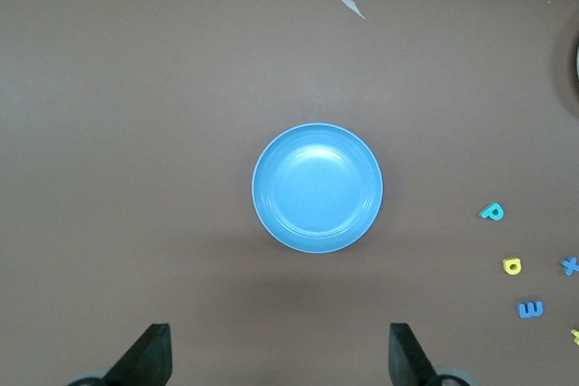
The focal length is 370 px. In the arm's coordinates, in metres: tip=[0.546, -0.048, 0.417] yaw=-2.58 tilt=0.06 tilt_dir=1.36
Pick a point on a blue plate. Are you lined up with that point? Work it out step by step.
Blue plate: pixel (318, 189)
Where the gripper would land: (309, 196)
Gap right in the image ≈ 0.014 m
Gap up in the image ≈ 0.011 m
Image right, in the arm's axes = (cos(yaw), sin(yaw)) = (cos(-2.58), sin(-2.58)) = (-0.846, -0.533)
Image up, in the arm's axes = (-sin(yaw), cos(yaw)) = (0.533, -0.846)
Move = gap right × image right + gap up × image up = 0.014 × (-0.846, -0.533) + 0.011 × (0.533, -0.846) = (-0.006, -0.017) m
Target = tip + move = (0.546, -0.048) + (-0.006, -0.017) = (0.540, -0.065) m
Length of the move = √((-0.006)² + (-0.017)²) = 0.018 m
Lined up (within 0.02 m)? 0.018 < 0.02, so yes
